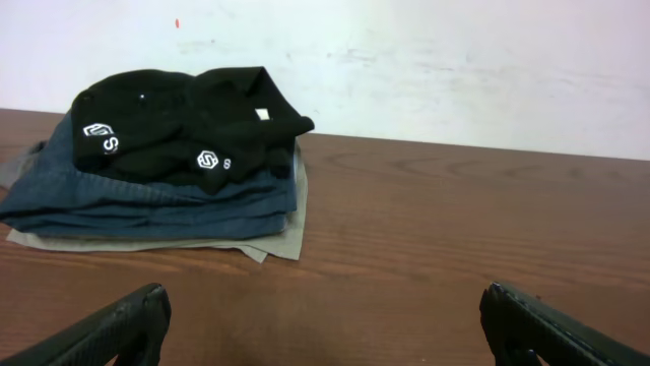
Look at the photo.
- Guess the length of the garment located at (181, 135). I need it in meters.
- Somewhere around 0.235 m.
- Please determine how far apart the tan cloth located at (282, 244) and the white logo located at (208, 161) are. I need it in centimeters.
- 11.1 cm or so.
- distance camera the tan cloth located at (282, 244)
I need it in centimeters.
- I'd say 34.3 cm.
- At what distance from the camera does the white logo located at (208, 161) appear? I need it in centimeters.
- 31.1 cm or so.
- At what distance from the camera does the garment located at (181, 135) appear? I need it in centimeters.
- 31.0 cm.
